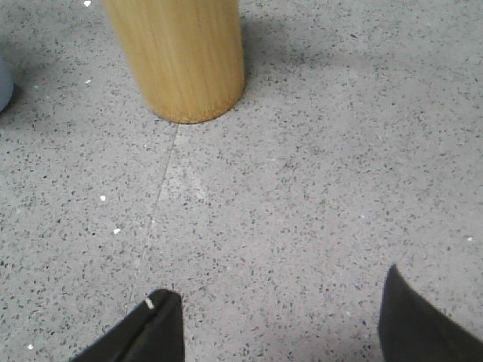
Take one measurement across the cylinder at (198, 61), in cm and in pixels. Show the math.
True span: about 7.8 cm
Edges: (127, 61), (243, 61)
Span in pixels = 243 - 127 = 116 px
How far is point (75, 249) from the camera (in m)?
0.270
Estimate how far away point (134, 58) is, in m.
0.271
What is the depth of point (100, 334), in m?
0.246
